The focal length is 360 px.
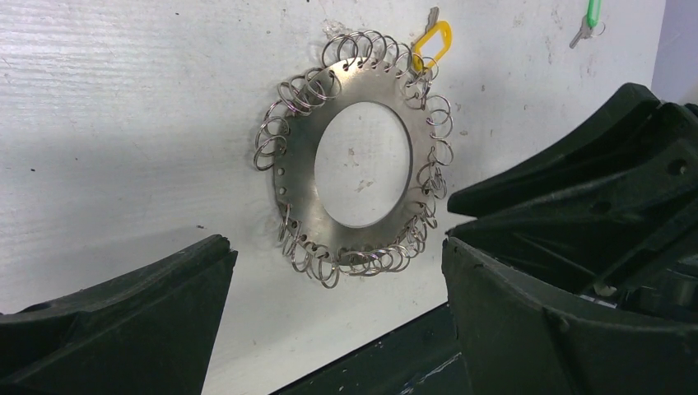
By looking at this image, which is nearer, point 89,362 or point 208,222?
point 89,362

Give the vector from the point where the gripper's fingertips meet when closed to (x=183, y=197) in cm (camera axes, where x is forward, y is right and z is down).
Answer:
(2.9, -7.7, -1.9)

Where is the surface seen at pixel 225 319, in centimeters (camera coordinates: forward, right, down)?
(20.4, -7.0, 6.8)

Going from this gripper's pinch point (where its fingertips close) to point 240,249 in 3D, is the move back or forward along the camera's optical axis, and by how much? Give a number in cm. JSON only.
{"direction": "forward", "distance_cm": 5.3}

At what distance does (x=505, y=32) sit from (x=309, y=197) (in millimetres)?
241

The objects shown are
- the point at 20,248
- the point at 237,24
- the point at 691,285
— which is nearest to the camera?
the point at 20,248

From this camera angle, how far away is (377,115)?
244 mm

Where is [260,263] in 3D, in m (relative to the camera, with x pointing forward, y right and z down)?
(0.211, -0.051, 0.037)

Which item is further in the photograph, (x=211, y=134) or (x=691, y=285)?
(x=691, y=285)

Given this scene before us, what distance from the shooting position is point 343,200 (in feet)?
0.788

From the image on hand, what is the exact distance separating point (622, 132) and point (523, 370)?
173 mm

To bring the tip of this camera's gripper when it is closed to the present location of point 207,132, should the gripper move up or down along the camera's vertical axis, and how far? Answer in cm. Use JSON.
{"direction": "up", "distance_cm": 5.2}

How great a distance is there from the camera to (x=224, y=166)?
0.187m

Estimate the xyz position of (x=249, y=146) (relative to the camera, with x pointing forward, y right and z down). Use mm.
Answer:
(194, -53, -30)

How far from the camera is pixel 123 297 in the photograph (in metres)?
0.081

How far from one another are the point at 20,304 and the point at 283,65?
0.537 ft

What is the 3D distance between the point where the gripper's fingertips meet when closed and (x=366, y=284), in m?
0.129

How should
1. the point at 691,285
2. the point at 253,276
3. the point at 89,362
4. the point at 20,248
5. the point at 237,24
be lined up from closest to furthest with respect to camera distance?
the point at 89,362 → the point at 20,248 → the point at 237,24 → the point at 253,276 → the point at 691,285

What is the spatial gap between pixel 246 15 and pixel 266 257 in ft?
0.434

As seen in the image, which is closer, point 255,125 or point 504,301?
point 504,301

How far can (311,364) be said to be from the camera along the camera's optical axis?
0.250 m

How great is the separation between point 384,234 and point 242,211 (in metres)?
0.113

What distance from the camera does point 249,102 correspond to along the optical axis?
0.190m

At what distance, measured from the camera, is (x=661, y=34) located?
1.951 ft

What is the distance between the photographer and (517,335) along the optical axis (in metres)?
0.081

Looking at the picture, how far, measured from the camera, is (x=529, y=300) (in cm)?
8.0

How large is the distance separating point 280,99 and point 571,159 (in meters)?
0.170
